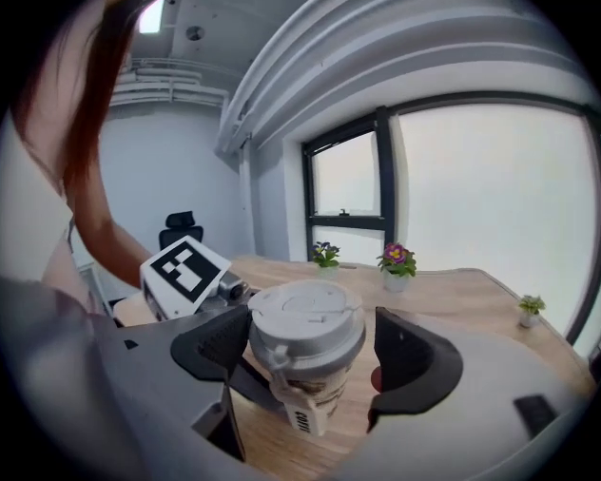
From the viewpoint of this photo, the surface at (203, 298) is 107 mm away.
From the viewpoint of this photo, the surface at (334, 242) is 1492 mm away.
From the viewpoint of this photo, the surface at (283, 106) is 1087 mm away.
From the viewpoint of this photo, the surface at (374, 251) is 1157 mm away.
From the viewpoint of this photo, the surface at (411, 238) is 929 mm away.
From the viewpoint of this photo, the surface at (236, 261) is 812 mm away.
